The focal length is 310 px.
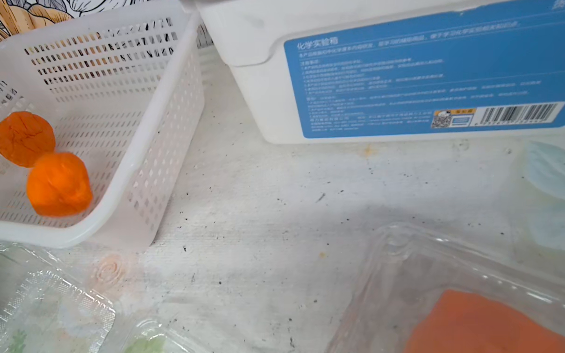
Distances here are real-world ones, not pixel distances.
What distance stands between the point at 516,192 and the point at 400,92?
11.0 centimetres

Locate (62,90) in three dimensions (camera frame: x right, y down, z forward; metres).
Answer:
(-0.337, -0.123, 0.440)

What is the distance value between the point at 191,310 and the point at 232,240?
66 mm

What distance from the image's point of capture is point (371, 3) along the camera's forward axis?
202 millimetres

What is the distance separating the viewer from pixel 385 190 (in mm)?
283

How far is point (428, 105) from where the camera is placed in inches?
10.42

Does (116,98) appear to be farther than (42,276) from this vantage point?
Yes

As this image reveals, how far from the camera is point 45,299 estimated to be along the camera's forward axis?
28.2 centimetres

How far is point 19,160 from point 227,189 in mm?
295

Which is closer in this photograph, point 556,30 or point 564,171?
point 556,30

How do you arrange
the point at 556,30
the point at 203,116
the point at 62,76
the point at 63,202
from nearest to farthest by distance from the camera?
the point at 556,30 < the point at 63,202 < the point at 203,116 < the point at 62,76

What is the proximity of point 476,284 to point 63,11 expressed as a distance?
0.608 meters

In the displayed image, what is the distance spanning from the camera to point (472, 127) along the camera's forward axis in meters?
0.278

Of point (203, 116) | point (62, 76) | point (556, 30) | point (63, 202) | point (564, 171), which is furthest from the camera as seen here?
point (62, 76)

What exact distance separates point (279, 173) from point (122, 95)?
27.4 cm

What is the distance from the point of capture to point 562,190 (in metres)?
0.262

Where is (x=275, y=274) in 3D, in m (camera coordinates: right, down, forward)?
(-0.008, 0.076, 0.258)

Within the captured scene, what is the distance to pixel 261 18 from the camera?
0.213 metres

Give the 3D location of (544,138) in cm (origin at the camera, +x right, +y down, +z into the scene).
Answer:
(19.9, -2.6, 28.5)

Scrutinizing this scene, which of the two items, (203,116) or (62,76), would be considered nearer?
(203,116)

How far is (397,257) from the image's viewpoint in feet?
0.819

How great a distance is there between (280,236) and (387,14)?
16.7 cm

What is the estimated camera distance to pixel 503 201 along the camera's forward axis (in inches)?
10.32
